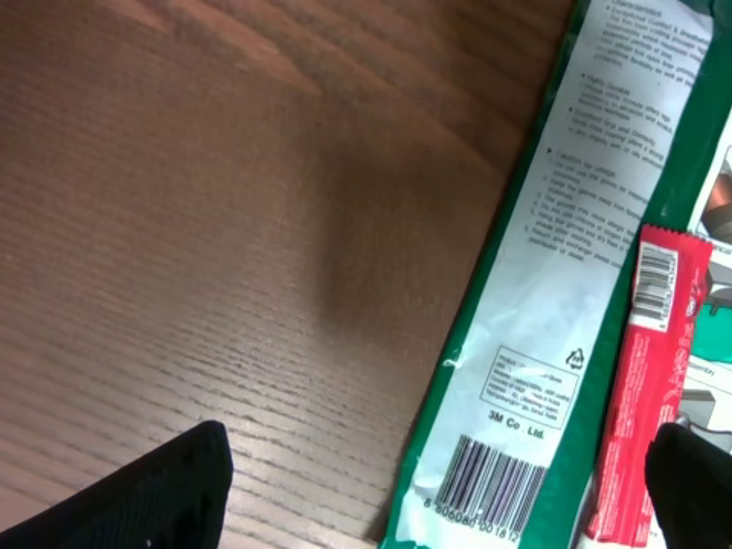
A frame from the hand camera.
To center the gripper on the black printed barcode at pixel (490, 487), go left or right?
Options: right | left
right
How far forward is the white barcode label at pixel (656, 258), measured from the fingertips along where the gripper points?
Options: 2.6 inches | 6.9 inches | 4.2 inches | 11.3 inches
4.2 inches
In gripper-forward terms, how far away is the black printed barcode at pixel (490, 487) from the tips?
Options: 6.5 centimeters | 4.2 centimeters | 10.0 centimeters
6.5 centimeters
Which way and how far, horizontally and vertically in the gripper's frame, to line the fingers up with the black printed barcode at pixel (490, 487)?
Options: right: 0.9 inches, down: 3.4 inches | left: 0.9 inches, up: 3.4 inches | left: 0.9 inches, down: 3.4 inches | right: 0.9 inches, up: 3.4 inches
right: 0.9 inches, down: 3.4 inches
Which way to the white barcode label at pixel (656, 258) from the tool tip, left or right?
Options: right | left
right
